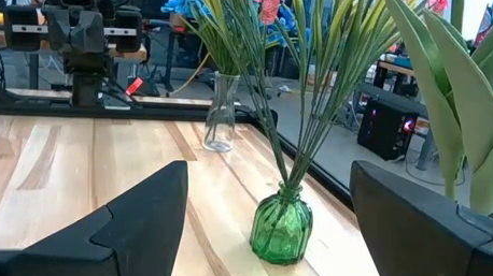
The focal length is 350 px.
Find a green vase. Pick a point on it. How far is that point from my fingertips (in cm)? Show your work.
Where the fingertips would meet: pixel (278, 178), depth: about 10.9 cm
Green vase: pixel (283, 218), depth: about 37.4 cm
Ahead = object depth - fingertip depth = 37.4 - 10.9 = 26.5 cm
Right of the fingertips: about 3.2 cm
Down from the fingertips: about 8.9 cm
Total distance = sqrt(ahead^2 + right^2 + down^2) = sqrt(26.5^2 + 3.2^2 + 8.9^2) = 28.1 cm
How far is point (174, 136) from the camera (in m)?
0.682
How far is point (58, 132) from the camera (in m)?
0.607
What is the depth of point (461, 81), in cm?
13.5
